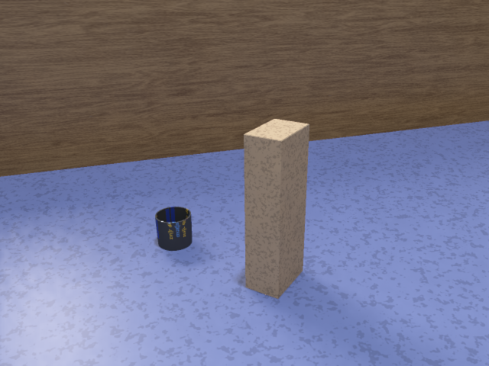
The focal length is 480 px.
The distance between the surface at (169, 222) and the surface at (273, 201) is 0.24 meters.
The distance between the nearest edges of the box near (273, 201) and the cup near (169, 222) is 0.12 meters.
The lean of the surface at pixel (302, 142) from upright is 0°.
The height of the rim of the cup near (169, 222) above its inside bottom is 0.04 meters.
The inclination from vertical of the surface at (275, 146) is 0°.
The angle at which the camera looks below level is 24°.
